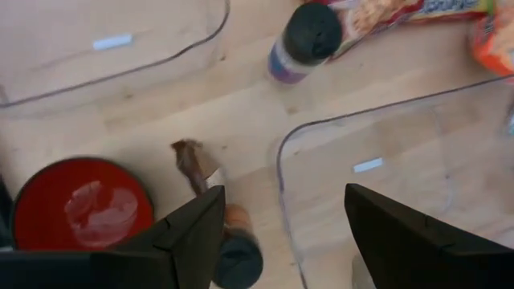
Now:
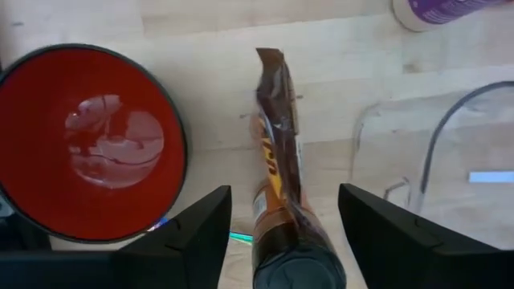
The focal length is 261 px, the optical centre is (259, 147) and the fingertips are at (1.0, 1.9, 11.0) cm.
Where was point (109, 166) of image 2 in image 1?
[102, 230]
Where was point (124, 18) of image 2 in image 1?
[92, 126]
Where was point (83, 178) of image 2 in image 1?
[85, 245]
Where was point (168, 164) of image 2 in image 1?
[142, 217]
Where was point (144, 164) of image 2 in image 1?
[126, 221]
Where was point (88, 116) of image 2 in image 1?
[79, 200]
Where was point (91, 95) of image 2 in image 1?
[79, 186]
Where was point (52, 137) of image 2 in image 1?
[57, 221]
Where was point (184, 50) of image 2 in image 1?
[139, 136]
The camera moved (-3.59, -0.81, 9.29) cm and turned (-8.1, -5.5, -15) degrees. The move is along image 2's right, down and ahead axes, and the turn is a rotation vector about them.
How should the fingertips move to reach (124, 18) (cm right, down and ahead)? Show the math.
Same point in image 1: (92, 126)
Lens distortion: small
With the camera's turn undone = (92, 126) rotated by (8.1, 5.5, 15) degrees = (136, 52)
Shift in y = 52 - 18 = 34 px
Pixels from centre = 52 - 147 = -95 px
Depth = (focal length * move down - pixels from centre * move ahead) / shift = (261 * (-0.81) - (-95) * 9.29) / 34 = (-211.41 - (-882.55)) / 34 = 671.14 / 34 = 19.7 cm
Right of the camera ~ -10.3 cm
Down from the camera ~ -9.8 cm
Offset = (right, down, depth) - fingertips = (-10.3, -9.8, 19.7) - (1.0, 1.9, 11.0) = (-11.3, -11.7, 8.7) cm
Between the fingers? no
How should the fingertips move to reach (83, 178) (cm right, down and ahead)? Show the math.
Same point in image 1: (85, 245)
Lens distortion: small
With the camera's turn undone = (85, 245) rotated by (8.1, 5.5, 15) degrees = (110, 160)
Shift in x = 110 - 83 = 27 px
Pixels from centre = 110 - 259 = -149 px
Depth = (focal length * move right - pixels from centre * move ahead) / shift = (261 * (-3.59) - (-149) * 9.29) / 27 = (-936.99 - (-1384.21)) / 27 = 447.22 / 27 = 16.6 cm
Right of the camera ~ -11.3 cm
Down from the camera ~ 2.0 cm
Offset = (right, down, depth) - fingertips = (-11.3, 2.0, 16.6) - (1.0, 1.9, 11.0) = (-12.3, 0.1, 5.6) cm
Between the fingers? no
